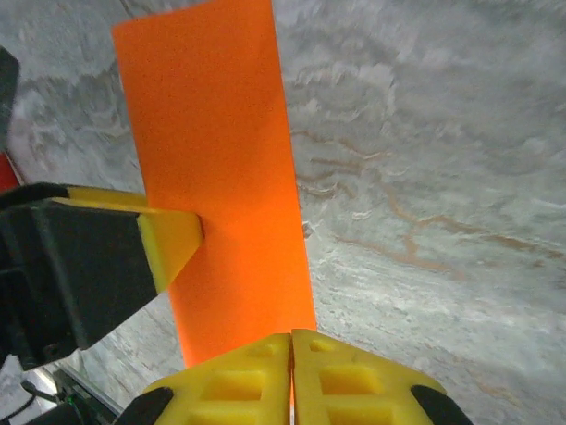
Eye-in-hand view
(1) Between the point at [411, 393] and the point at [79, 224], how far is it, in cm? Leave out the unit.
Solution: 12.6
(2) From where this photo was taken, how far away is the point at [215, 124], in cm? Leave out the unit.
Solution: 16.9
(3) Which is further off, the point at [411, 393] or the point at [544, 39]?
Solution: point at [544, 39]
